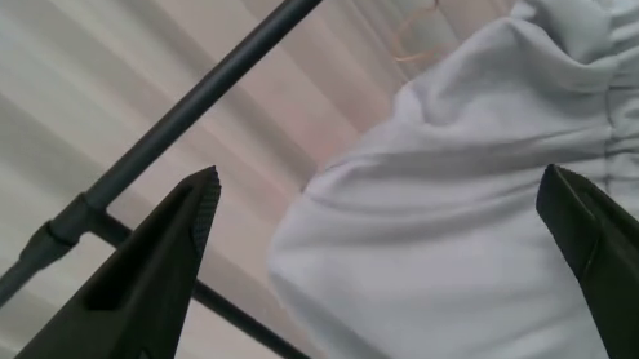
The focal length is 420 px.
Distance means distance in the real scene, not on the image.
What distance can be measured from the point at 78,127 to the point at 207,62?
34.7 cm

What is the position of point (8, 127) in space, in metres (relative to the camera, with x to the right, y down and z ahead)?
(-0.713, -0.120, 1.013)

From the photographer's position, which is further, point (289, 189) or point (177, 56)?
point (289, 189)

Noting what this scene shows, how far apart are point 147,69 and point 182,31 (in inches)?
4.86

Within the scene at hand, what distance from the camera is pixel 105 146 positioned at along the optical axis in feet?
3.591

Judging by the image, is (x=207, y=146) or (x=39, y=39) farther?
(x=207, y=146)

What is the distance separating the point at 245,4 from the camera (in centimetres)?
105.6

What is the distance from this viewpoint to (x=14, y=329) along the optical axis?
118.7 centimetres

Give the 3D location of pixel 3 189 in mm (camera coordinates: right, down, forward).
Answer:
(-753, 24, 1049)

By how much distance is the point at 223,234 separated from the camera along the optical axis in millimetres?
1265

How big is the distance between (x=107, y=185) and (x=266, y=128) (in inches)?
30.09

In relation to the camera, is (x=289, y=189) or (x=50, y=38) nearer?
(x=50, y=38)

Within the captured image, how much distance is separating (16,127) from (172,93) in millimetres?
354

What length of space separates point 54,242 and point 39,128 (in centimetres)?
74.5

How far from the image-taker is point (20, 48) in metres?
0.967

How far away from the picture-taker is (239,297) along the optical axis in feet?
4.295

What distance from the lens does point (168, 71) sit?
106.0cm

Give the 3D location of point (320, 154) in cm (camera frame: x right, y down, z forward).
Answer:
(0.8, -7.3, 123.9)

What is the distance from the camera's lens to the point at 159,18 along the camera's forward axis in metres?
1.016

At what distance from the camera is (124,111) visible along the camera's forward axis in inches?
42.26

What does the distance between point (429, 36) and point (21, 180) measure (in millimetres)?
1109
